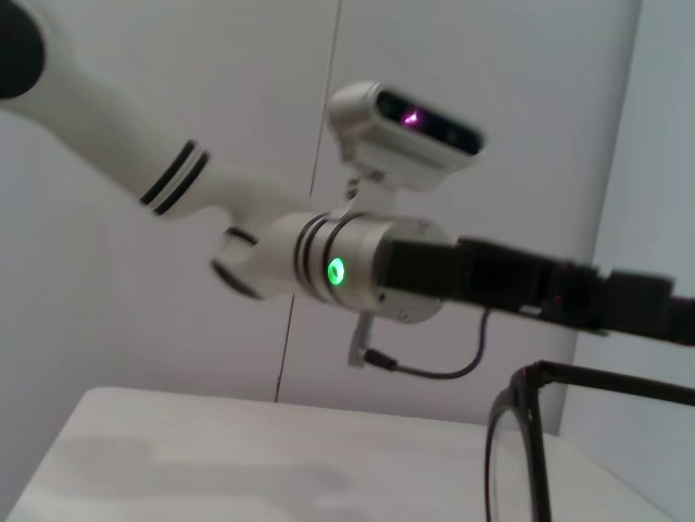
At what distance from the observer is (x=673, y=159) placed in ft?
2.244

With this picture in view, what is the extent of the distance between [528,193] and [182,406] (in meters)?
0.465

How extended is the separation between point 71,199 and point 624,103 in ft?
2.118

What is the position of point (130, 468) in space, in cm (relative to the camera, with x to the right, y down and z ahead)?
(-18.4, 16.8, 54.4)

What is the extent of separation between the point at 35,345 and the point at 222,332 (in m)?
0.208

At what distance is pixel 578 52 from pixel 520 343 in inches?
13.90

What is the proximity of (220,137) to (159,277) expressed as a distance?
0.179 meters

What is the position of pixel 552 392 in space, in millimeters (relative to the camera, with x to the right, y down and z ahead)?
(238, 156, 799)

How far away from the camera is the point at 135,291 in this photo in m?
0.766

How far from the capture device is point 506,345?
819 millimetres

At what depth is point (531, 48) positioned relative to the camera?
77.2 cm

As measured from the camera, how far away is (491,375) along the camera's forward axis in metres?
0.824

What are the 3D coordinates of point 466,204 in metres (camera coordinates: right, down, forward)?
(0.134, -0.069, 0.789)

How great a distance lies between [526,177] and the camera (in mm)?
792

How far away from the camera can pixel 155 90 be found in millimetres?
716

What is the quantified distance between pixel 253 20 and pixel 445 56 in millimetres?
219

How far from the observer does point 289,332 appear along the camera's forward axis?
0.793 m

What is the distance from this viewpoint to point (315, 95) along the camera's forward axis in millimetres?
737
